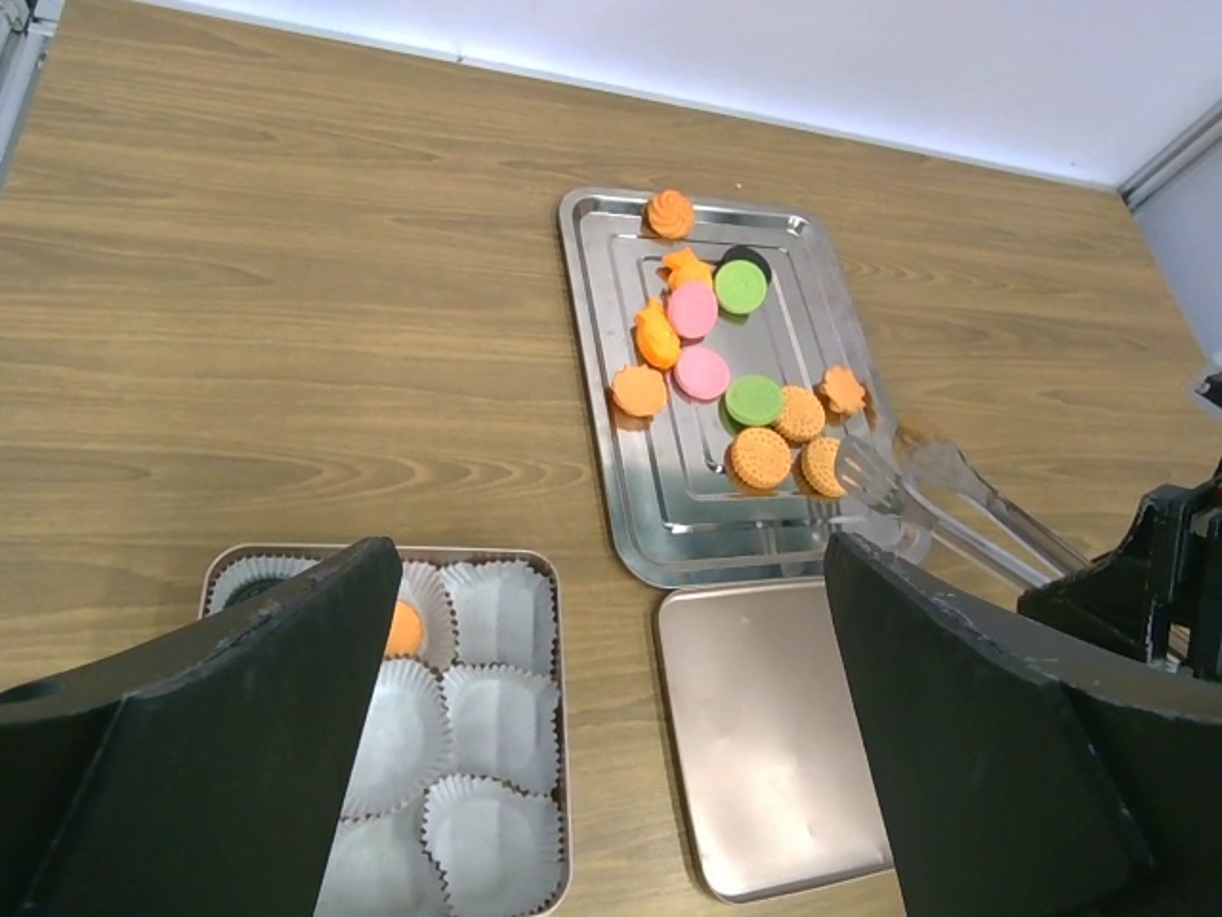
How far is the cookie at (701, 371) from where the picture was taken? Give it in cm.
56.7 cm

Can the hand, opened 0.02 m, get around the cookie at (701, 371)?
no

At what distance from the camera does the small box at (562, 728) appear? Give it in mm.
402 mm

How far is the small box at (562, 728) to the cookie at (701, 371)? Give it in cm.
28.5 cm

